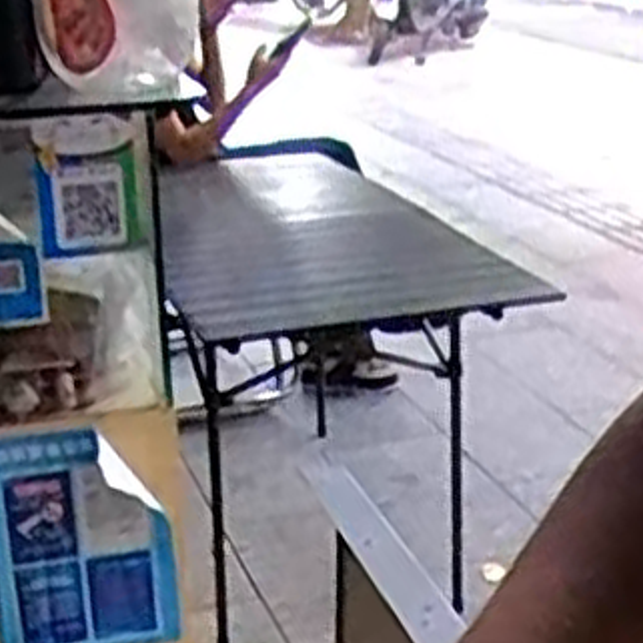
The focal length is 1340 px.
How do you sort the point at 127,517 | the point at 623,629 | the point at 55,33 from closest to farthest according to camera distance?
the point at 623,629, the point at 55,33, the point at 127,517

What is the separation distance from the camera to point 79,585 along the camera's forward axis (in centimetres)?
146.4

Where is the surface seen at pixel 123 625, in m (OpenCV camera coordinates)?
(-0.227, 0.349, 1.510)

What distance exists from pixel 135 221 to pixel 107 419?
0.213 m

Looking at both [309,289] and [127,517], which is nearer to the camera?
[127,517]

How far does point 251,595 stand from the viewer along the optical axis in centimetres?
229.0

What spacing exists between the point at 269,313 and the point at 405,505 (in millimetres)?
870

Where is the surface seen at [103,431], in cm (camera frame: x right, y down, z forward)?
(-23.4, 11.8, 142.3)

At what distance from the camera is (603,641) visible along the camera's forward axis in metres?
0.368

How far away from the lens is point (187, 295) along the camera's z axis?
75.48 inches

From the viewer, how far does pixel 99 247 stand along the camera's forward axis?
4.588ft

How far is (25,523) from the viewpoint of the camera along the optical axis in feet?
4.611

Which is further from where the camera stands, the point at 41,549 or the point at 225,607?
the point at 225,607

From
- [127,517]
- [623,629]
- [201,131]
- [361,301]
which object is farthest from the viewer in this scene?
[201,131]

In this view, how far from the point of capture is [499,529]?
257.2 centimetres

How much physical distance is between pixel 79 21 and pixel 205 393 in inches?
27.68

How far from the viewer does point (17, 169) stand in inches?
56.23

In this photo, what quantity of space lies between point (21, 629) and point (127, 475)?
0.220m

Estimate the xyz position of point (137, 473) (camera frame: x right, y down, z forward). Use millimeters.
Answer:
(-201, 166, 1446)

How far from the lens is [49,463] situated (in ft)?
4.602

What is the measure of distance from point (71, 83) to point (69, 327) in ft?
0.847

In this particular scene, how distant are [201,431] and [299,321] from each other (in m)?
0.220

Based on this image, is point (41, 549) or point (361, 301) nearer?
point (41, 549)
